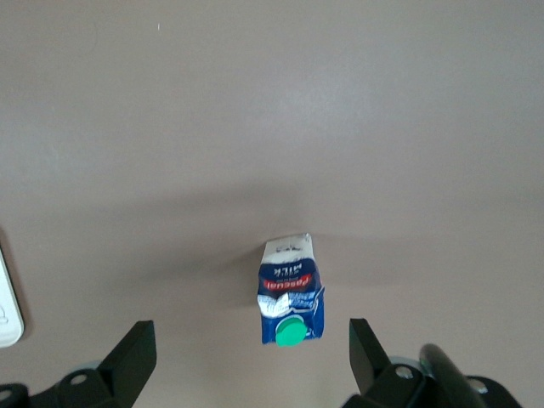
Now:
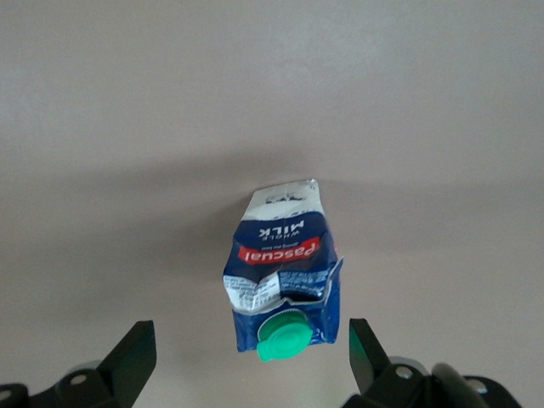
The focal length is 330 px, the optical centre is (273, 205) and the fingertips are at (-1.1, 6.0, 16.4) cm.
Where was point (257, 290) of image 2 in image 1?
[277, 303]
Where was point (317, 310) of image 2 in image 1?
[310, 316]
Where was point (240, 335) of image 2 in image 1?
[265, 331]
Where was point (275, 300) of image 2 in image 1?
[286, 309]
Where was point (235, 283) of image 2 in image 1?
[264, 299]
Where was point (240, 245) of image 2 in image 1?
[263, 278]
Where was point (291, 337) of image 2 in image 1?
[295, 331]
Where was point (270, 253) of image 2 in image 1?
[282, 283]
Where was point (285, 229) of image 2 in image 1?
[290, 269]
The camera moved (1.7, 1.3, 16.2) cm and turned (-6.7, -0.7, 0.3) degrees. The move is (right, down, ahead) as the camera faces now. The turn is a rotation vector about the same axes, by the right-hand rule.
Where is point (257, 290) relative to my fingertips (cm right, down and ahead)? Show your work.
Match in image 1: (277, 303)
Lens distortion: small
Without the rotation = (277, 303) rotated by (6.7, 0.7, -0.3) degrees = (281, 262)
Disparity in y = 262 - 290 = -28 px
Pixels from centre = 262 - 205 = 57 px
Depth = (focal length × move down - pixels from centre × move ahead) / disparity = (330 × 1.3 - 57 × 16.2) / (-28) = (429 - 923.4) / (-28) = -494.4 / (-28) = 17.7 cm
Right of the camera = (x - centre x) × depth / focal length = (257 - 273) × 17.7 / 330 = -0.9 cm
Down from the camera = (y - centre y) × depth / focal length = (290 - 205) × 17.7 / 330 = 4.6 cm
Offset = (right, down, depth) - fingertips = (-0.9, 4.6, 17.7) - (-1.1, 6.0, 16.4) = (0.2, -1.4, 1.3) cm
Between the fingers? maybe
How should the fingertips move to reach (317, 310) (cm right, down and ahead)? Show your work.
Match in image 1: (310, 316)
Lens distortion: small
Without the rotation = (310, 316) rotated by (6.7, 0.7, -0.3) degrees = (313, 274)
Disparity in y = 274 - 310 = -36 px
Pixels from centre = 274 - 205 = 69 px
Depth = (focal length × move down - pixels from centre × move ahead) / disparity = (330 × 1.3 - 69 × 16.2) / (-36) = (429 - 1117.8) / (-36) = -688.8 / (-36) = 19.1 cm
Right of the camera = (x - centre x) × depth / focal length = (317 - 273) × 19.1 / 330 = 2.5 cm
Down from the camera = (y - centre y) × depth / focal length = (310 - 205) × 19.1 / 330 = 6.1 cm
Offset = (right, down, depth) - fingertips = (2.5, 6.1, 19.1) - (-1.1, 6.0, 16.4) = (3.6, 0.1, 2.7) cm
Between the fingers? no
